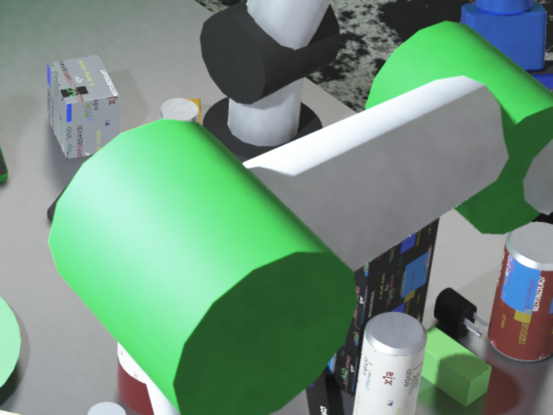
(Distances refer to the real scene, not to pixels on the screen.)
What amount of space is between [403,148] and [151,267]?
269mm

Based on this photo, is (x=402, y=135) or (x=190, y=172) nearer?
(x=190, y=172)

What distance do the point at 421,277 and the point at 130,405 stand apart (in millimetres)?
283

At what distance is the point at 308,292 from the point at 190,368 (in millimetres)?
67

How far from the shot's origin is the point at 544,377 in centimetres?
176.7

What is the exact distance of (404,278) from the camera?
1.686 meters

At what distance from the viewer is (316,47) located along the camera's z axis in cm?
188.8

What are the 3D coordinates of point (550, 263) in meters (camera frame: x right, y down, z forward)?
(0.246, 0.050, 1.705)

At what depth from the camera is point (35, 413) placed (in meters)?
1.685

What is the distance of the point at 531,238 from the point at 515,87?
454 mm

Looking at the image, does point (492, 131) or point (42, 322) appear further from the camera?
point (42, 322)

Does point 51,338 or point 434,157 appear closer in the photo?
point 434,157

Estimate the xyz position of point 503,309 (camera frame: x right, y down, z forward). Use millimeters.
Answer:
(209, 94, 1754)

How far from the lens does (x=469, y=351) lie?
1.739 meters

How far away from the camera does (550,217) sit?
2982mm

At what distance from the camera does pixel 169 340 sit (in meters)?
0.873

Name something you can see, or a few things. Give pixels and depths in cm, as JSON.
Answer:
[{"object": "charger", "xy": [457, 313], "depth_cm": 178.2}, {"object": "box", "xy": [82, 105], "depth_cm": 192.5}]

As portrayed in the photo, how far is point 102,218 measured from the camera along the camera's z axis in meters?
0.913
